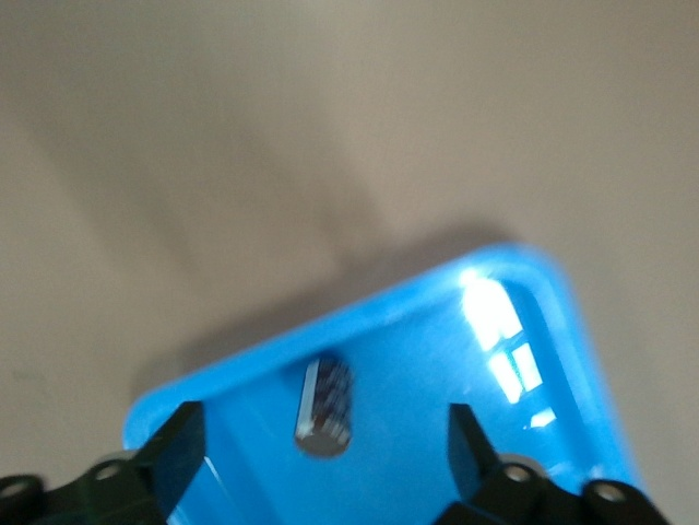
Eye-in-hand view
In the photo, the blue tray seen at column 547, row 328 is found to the right of the gripper.
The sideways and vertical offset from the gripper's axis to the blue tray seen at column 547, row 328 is 4 inches right and 1 inch up.
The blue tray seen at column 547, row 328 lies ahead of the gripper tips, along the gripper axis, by 2 inches.
